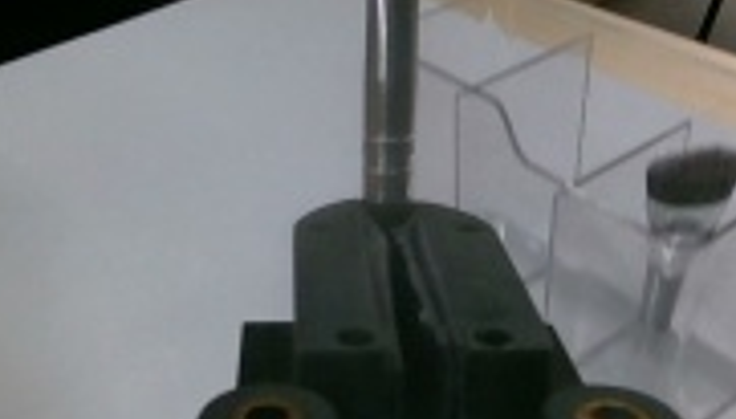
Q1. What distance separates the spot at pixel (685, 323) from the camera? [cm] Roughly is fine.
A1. 24cm

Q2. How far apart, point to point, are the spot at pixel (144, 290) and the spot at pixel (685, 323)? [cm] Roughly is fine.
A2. 21cm

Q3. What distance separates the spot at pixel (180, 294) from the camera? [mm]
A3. 347mm

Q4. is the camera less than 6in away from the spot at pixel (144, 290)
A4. no

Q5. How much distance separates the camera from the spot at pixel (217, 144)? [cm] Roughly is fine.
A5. 44cm

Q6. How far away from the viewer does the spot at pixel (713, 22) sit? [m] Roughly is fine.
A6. 2.00m

